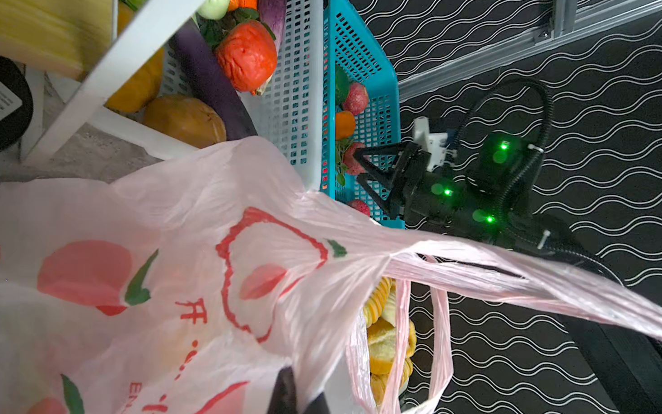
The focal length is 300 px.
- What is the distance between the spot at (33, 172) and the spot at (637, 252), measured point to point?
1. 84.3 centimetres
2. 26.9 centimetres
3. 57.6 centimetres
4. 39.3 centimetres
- 1
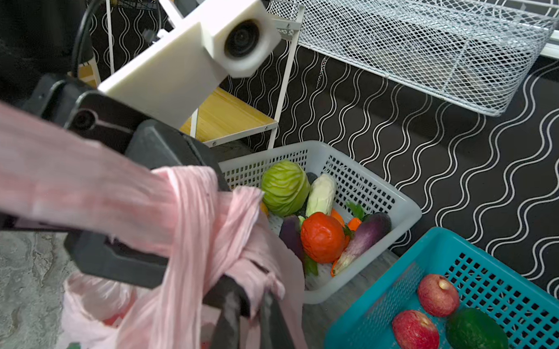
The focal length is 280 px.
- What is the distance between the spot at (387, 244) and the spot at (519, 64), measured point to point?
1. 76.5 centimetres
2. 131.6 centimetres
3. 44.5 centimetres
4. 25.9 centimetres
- 4
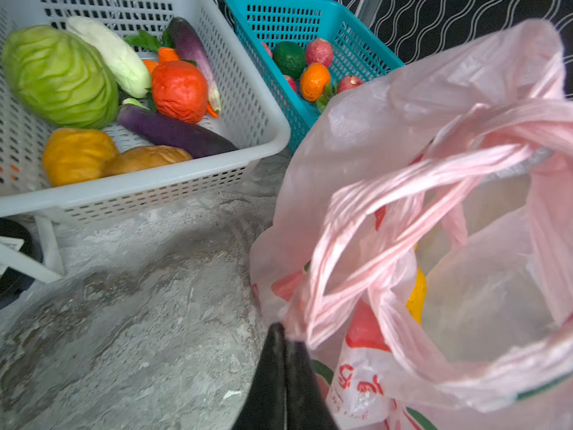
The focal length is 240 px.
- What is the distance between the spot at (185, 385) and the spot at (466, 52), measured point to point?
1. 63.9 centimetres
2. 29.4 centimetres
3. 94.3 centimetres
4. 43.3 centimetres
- 2
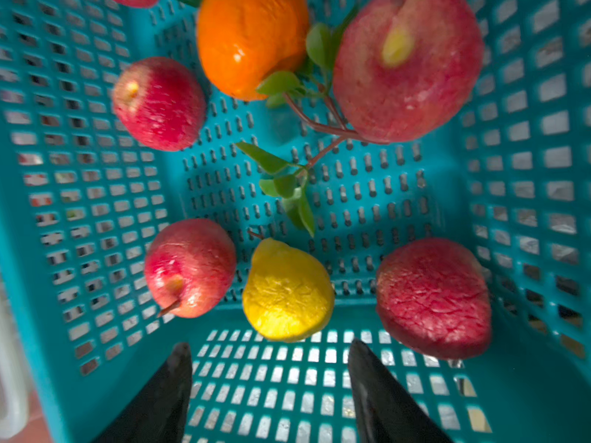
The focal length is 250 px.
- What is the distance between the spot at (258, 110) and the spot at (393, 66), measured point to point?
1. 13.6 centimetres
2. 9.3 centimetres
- 2
